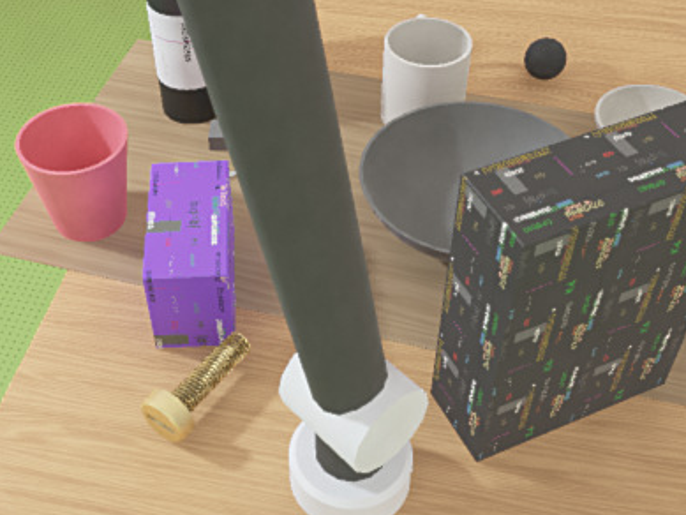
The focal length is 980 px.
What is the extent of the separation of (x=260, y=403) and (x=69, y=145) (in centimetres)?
28.2

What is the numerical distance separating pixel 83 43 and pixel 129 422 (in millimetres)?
1961

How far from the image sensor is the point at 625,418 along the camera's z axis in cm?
68.9

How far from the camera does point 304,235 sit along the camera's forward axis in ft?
1.361

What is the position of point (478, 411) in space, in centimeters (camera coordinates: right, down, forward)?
(8.7, 9.9, 63.0)

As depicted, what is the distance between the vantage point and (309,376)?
53.1 centimetres

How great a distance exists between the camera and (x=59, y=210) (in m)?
0.767

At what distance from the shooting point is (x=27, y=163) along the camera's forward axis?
736 millimetres

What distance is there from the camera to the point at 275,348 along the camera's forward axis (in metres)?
0.726

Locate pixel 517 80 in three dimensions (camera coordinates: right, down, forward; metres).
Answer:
(0.168, -0.171, 0.958)

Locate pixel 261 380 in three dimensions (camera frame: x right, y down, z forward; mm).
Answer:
(-59, 89, 706)

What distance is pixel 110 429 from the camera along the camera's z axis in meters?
0.674

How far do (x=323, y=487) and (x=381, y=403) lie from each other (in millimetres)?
93

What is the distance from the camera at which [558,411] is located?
66.3cm

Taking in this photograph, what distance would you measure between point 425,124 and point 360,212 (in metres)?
0.099

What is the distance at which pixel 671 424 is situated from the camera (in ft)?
2.253
